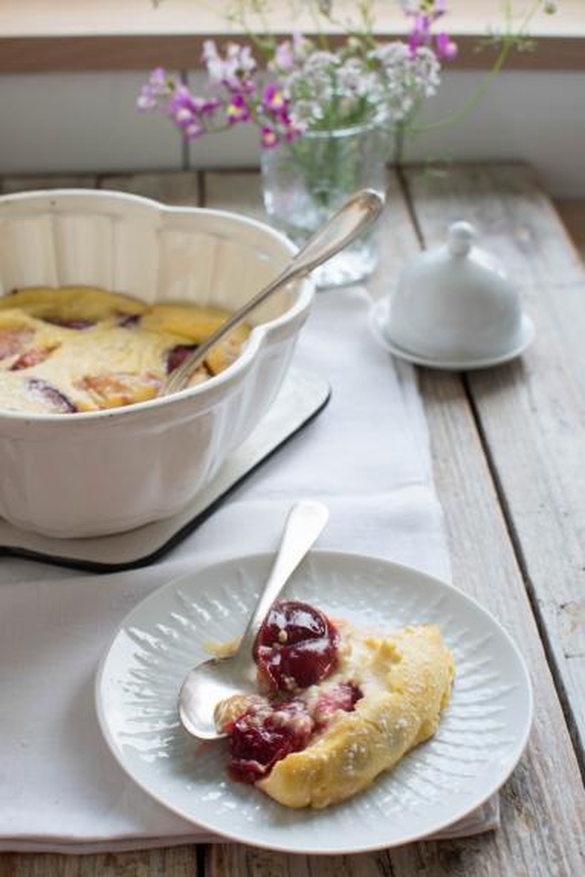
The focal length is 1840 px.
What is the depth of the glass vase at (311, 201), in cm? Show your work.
Edge pixels: (327, 132), (327, 289)
Real span parallel to the image plane ≈ 11.3 cm
Span in pixels = 289 - 132 = 157 px
Distance from the camera = focal length * real span / span in pixels = 1840 * 11.3 / 157 = 132.4 cm
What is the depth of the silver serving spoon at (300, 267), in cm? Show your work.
Edge pixels: (175, 392), (381, 192)
Real span parallel to the image plane ≈ 16.4 cm
Span in pixels = sqrt((381 - 175)^2 + (392 - 192)^2) = 287 px
Distance from the camera = focal length * real span / span in pixels = 1840 * 16.4 / 287 = 105.1 cm
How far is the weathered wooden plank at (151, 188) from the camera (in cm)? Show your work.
Edge pixels: (100, 187), (198, 187)
Real span parallel to the image plane ≈ 7.9 cm
Span in pixels = 198 - 100 = 98 px
Distance from the camera = focal length * real span / span in pixels = 1840 * 7.9 / 98 = 148.3 cm
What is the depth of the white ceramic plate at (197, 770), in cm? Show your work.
Edge pixels: (95, 702), (533, 702)
Real span parallel to the image plane ≈ 21.0 cm
Span in pixels = 533 - 95 = 438 px
Distance from the camera = focal length * real span / span in pixels = 1840 * 21.0 / 438 = 88.2 cm
